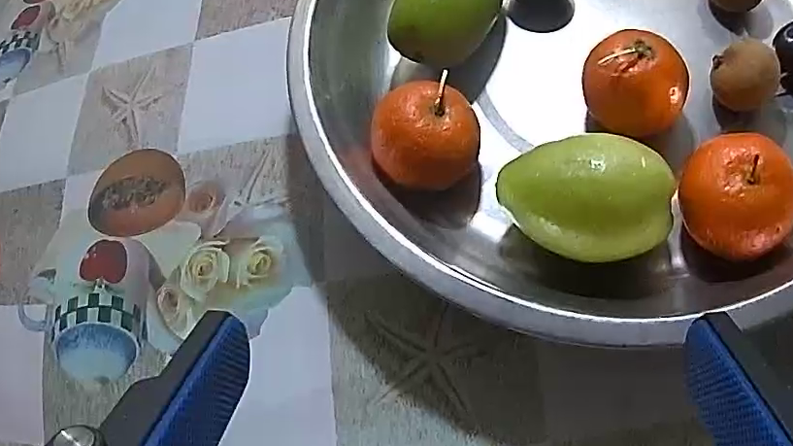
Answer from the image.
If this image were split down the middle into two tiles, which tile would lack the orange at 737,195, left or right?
left
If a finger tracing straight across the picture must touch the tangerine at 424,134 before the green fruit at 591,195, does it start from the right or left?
left
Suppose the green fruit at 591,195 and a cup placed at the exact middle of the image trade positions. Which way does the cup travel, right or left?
right
